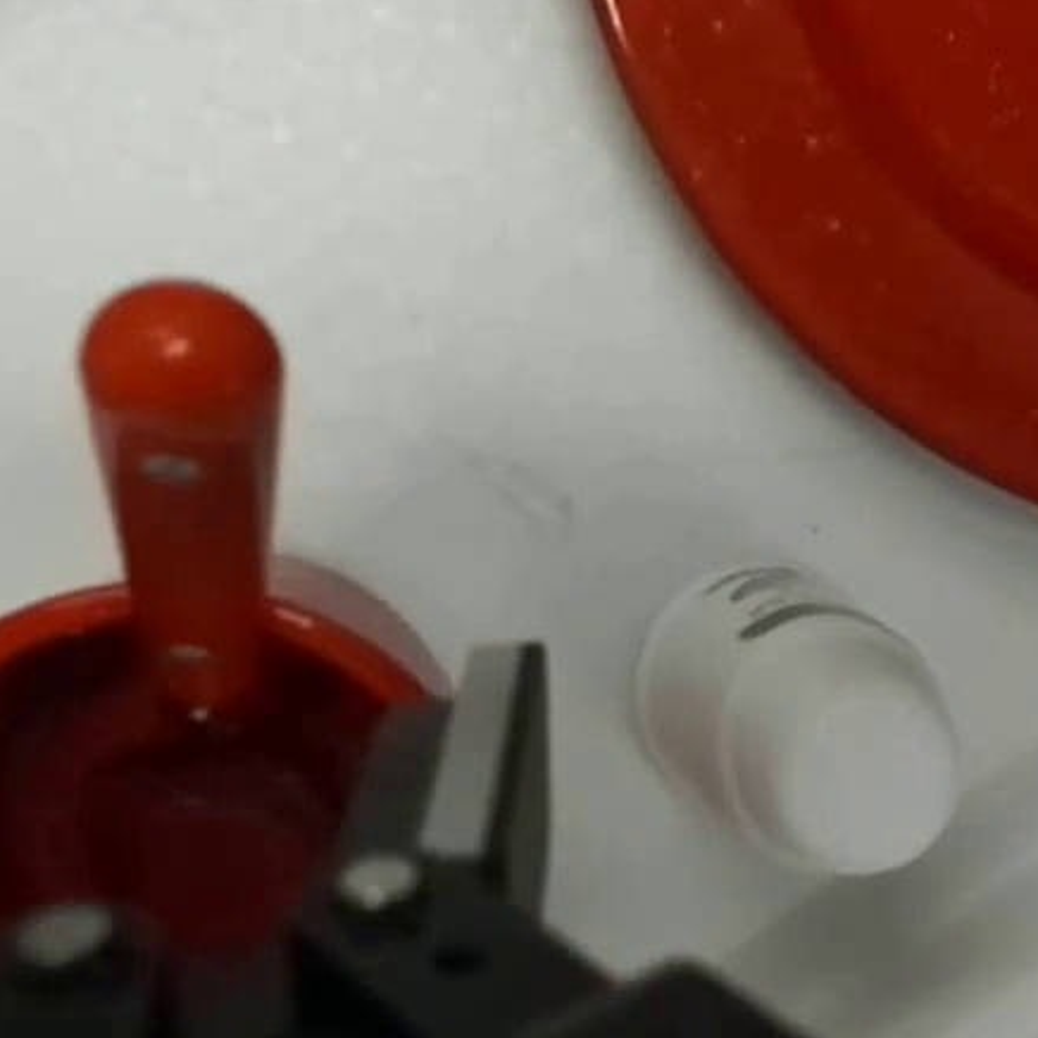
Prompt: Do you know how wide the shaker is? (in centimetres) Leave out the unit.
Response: 3.9

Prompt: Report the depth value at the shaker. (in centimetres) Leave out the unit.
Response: 25.4

